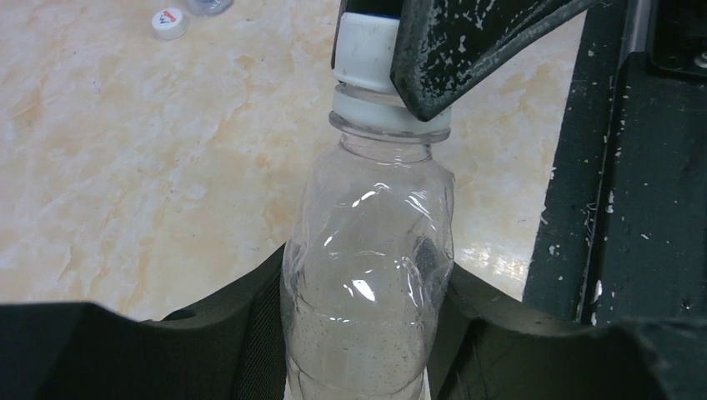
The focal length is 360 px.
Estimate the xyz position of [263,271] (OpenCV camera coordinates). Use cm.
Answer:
(-2.9, 2.1, 10.8)

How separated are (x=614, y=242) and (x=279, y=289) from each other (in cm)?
22.8

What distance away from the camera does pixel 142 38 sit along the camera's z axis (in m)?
0.36

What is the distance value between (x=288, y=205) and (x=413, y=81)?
206 mm

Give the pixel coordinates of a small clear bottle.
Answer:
(368, 251)

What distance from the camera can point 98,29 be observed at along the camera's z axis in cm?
37.5

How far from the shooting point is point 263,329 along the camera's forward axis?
3.56 inches

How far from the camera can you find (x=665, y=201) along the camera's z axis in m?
0.24

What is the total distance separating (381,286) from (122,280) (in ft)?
0.80

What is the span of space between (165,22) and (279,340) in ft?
1.20

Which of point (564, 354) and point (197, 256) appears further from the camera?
point (197, 256)

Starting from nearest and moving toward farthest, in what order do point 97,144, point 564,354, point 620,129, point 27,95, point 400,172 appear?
point 564,354 → point 400,172 → point 620,129 → point 97,144 → point 27,95

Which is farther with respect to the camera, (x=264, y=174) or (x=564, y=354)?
(x=264, y=174)

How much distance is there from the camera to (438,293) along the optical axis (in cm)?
9.9

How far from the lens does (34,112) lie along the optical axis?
0.33 meters

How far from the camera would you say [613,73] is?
1.020 ft

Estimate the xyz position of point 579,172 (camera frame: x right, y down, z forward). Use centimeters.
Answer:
(16.9, -2.2, 27.5)

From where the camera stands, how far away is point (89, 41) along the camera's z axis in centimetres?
36.8
